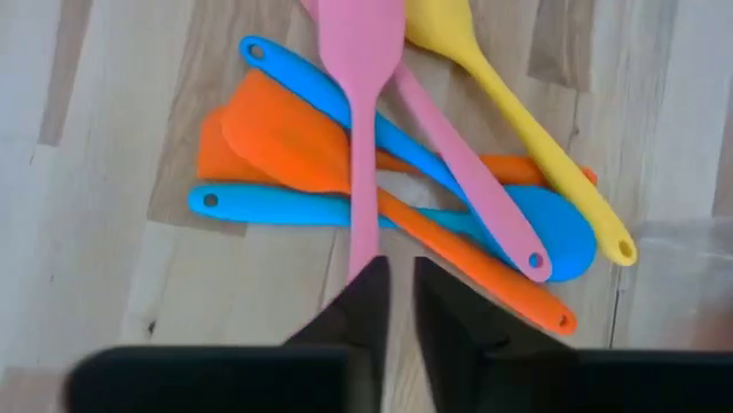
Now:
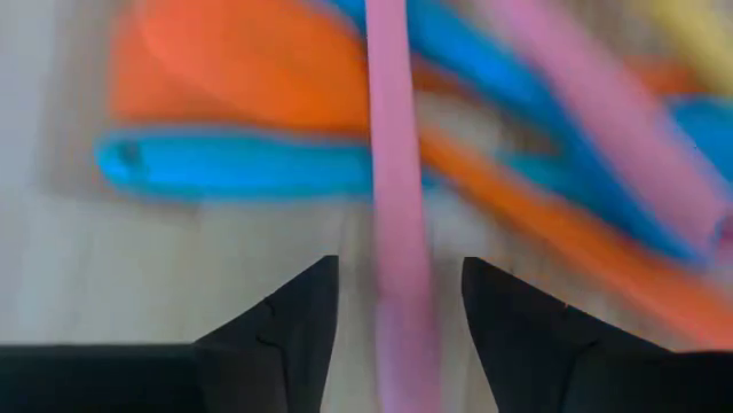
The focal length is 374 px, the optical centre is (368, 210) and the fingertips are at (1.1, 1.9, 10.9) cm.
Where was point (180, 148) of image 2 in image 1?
[239, 196]
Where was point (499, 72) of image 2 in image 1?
[425, 163]
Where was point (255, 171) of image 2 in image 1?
[282, 212]
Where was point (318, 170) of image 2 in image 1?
[318, 213]
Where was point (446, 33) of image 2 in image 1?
[397, 133]
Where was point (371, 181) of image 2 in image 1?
[349, 220]
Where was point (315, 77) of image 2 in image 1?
[320, 157]
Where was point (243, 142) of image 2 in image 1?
[276, 194]
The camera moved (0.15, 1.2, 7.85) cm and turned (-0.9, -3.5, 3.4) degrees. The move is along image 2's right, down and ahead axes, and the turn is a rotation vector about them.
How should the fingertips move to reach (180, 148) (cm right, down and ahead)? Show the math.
In image 1: (239, 196)
Lens distortion: small
Without the rotation = (239, 196) rotated by (0.9, 3.5, -3.4) degrees = (263, 197)
Shift in x = 263 − 180 = 83 px
Pixels from centre = 263 − 368 = -105 px
Depth = (focal length × move right − pixels from centre × move ahead) / shift = (374 × 0.15 − (-105) × 7.85) / 83 = (56.1 − (-824.25)) / 83 = 880.35 / 83 = 10.6 cm
Right of the camera = (x − centre x) × depth / focal length = (180 − 368) × 10.6 / 374 = -5.3 cm
Down from the camera = (y − centre y) × depth / focal length = (148 − 210) × 10.6 / 374 = -1.8 cm
Offset = (right, down, depth) − fingertips = (-5.3, -1.8, 10.6) − (1.1, 1.9, 10.9) = (-6.4, -3.7, -0.3) cm
Would the fingertips close on that exact spot? no
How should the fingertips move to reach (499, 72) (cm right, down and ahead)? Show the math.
In image 1: (425, 163)
Lens distortion: small
Without the rotation = (425, 163) rotated by (0.9, 3.5, -3.4) degrees = (446, 152)
Shift in y = 152 − 72 = 80 px
Pixels from centre = 152 − 210 = -58 px
Depth = (focal length × move down − pixels from centre × move ahead) / shift = (374 × 1.2 − (-58) × 7.85) / 80 = (448.8 − (-455.3)) / 80 = 904.1 / 80 = 11.3 cm
Right of the camera = (x − centre x) × depth / focal length = (499 − 368) × 11.3 / 374 = 4.0 cm
Down from the camera = (y − centre y) × depth / focal length = (72 − 210) × 11.3 / 374 = -4.2 cm
Offset = (right, down, depth) − fingertips = (4.0, -4.2, 11.3) − (1.1, 1.9, 10.9) = (2.9, -6.1, 0.4) cm
Would the fingertips close on that exact spot? no
